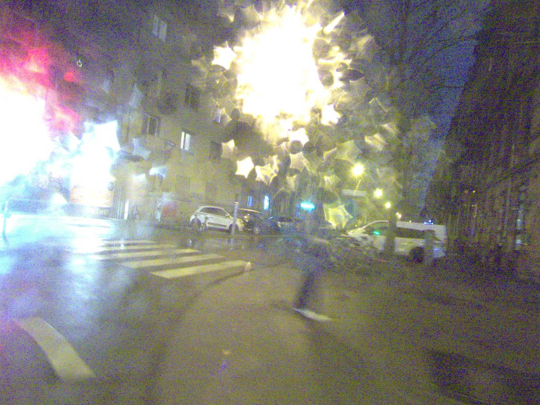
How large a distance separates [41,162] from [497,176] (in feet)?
77.9

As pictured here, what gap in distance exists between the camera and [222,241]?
21437 millimetres

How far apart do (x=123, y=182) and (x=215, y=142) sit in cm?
1070

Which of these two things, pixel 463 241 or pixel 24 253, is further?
pixel 463 241

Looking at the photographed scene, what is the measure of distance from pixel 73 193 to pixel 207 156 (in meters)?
12.5

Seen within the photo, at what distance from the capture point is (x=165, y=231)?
15.7 meters

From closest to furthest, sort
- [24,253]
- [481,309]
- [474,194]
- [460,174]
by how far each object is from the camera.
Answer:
[481,309] < [24,253] < [474,194] < [460,174]

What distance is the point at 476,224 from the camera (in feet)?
78.1

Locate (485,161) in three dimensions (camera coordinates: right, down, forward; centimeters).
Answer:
(1450, -269, 2351)

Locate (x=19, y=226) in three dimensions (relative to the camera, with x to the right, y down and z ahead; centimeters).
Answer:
(-832, 75, 1058)

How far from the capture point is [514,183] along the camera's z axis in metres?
15.7

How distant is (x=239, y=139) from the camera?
3128 cm

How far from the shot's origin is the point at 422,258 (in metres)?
15.3

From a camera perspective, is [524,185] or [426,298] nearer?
[426,298]

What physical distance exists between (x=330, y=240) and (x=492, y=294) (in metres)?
6.22

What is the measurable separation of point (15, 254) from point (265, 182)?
90.7ft

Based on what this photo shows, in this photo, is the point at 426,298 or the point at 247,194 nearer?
the point at 426,298

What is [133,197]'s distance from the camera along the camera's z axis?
20176 mm

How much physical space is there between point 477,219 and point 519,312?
755 inches

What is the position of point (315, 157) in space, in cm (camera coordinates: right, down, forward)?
(755, -741, 5729)

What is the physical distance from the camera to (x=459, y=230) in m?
32.8

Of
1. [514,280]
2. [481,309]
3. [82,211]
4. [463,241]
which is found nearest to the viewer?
[481,309]

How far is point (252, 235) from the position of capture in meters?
21.6
